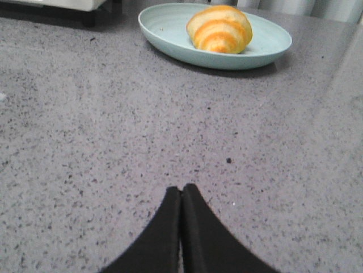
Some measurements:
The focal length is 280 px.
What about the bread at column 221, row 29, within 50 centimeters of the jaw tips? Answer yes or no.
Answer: Yes
